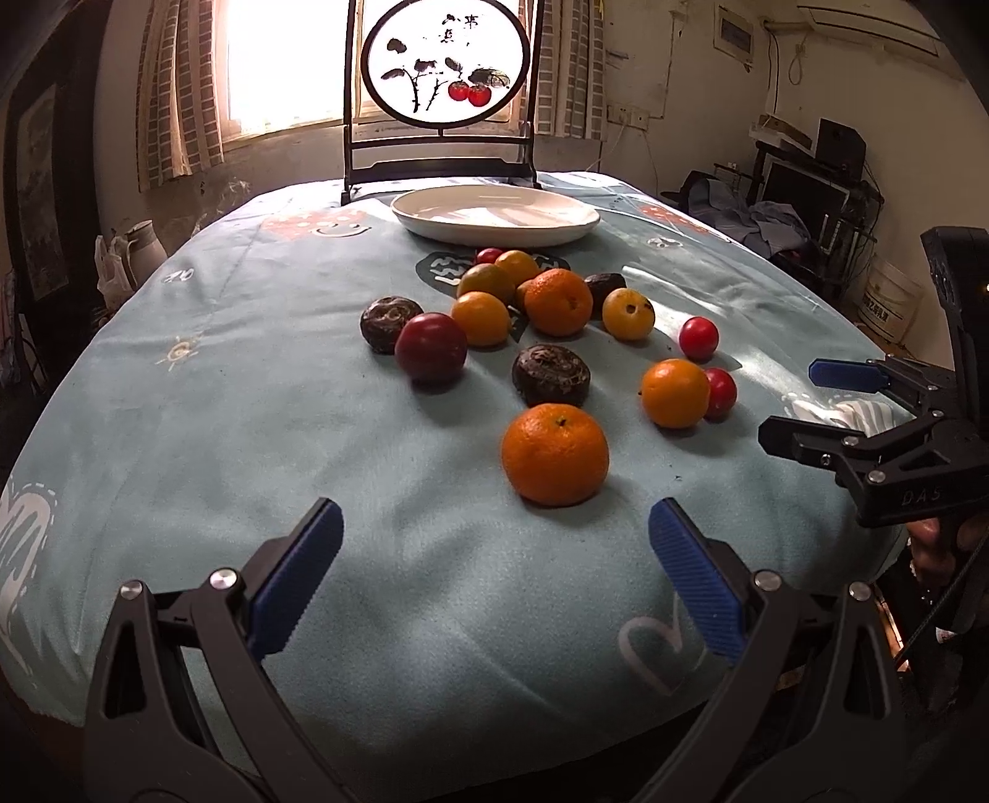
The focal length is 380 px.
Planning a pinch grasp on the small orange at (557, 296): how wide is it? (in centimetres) 4.6 cm
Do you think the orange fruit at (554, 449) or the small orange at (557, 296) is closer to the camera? The orange fruit
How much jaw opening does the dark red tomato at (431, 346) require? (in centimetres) 3.9 cm
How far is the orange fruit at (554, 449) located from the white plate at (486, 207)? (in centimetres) 47.1 cm
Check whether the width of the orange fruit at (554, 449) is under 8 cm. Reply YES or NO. YES
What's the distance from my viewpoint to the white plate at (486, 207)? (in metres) 0.509 m
